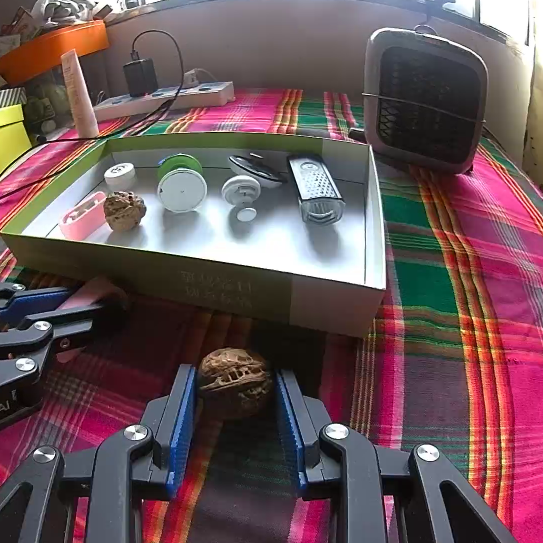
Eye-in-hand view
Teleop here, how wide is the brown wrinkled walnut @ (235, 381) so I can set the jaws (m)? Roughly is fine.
0.03 metres
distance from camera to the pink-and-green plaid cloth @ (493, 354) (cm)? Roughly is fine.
12 centimetres
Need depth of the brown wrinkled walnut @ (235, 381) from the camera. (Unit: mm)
105 millimetres
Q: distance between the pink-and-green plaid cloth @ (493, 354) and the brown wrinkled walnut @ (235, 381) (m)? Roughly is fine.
0.14 metres
